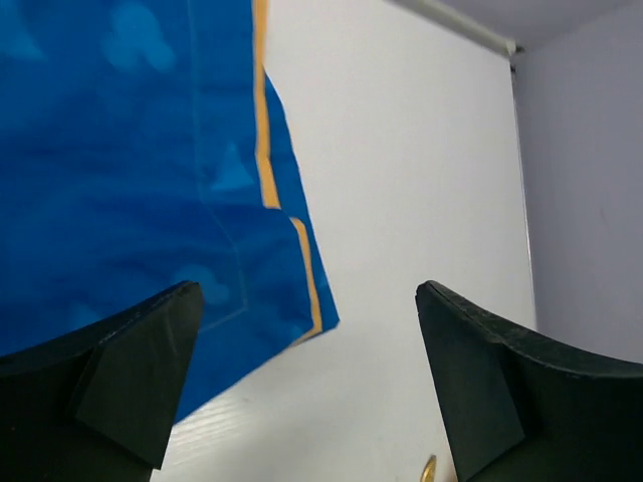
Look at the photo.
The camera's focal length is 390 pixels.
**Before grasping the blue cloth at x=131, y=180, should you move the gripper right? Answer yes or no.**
no

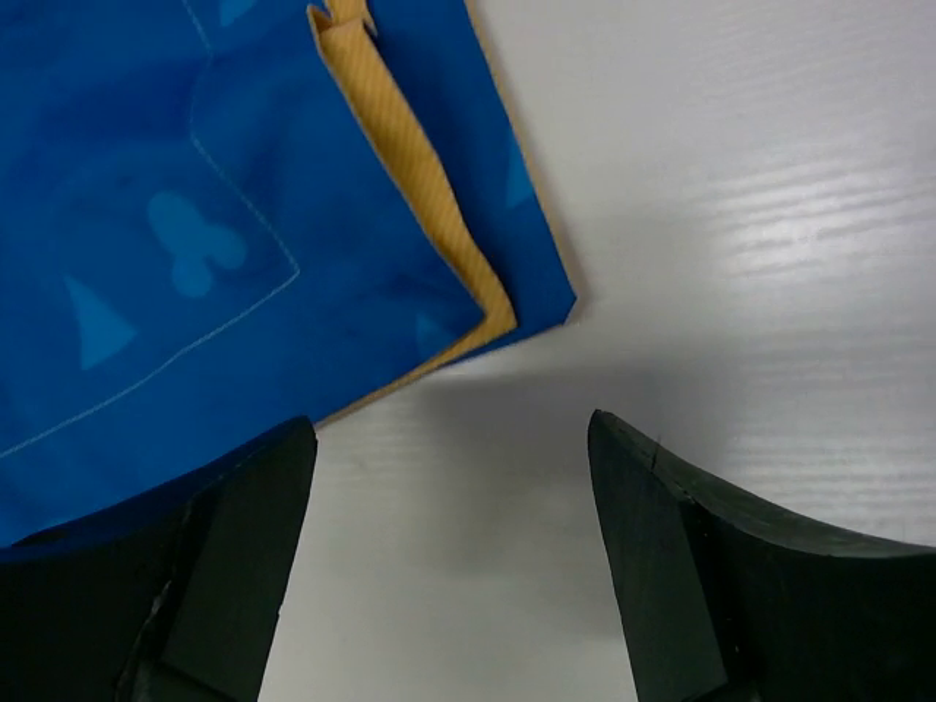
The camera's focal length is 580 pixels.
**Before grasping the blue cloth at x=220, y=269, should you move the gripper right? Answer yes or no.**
no

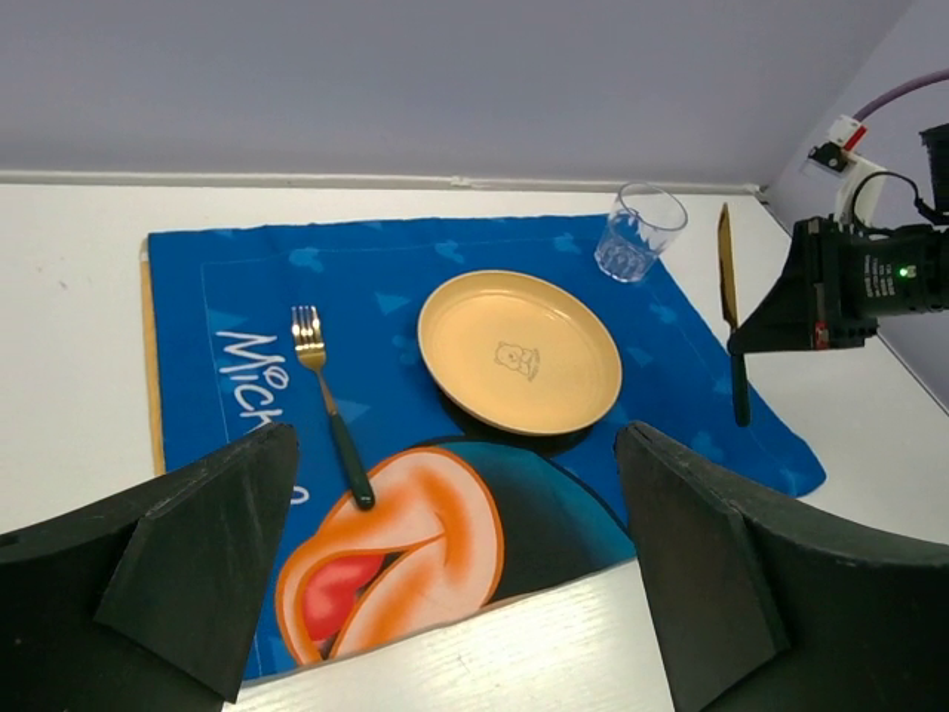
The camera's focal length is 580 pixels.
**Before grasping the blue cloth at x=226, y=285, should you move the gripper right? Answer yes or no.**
no

